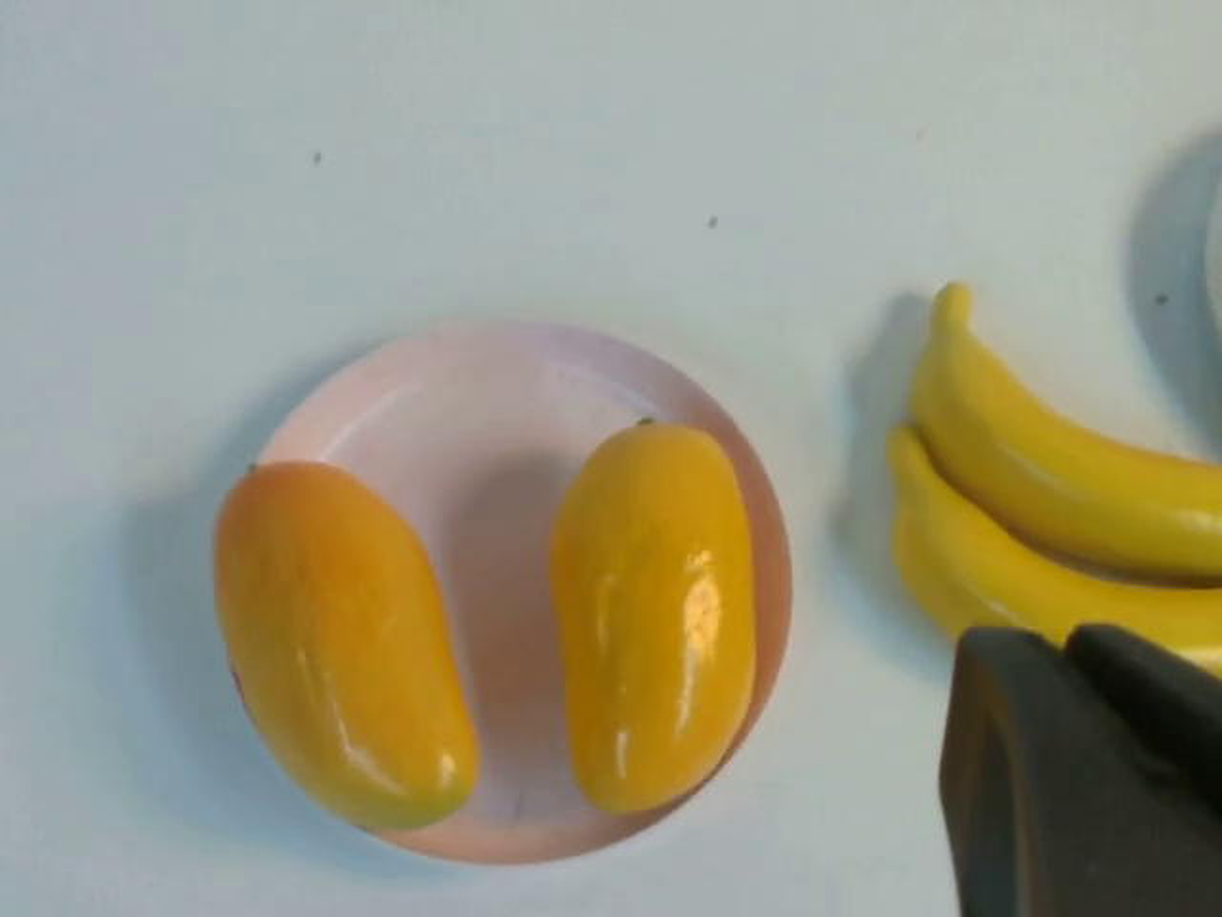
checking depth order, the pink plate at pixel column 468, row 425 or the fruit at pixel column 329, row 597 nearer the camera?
The fruit, it seems.
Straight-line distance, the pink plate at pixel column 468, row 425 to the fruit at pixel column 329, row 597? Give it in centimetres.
10.9 cm
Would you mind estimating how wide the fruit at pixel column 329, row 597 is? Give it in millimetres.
Something like 63 mm.
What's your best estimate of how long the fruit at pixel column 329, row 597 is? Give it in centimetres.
Looks like 11.1 cm.
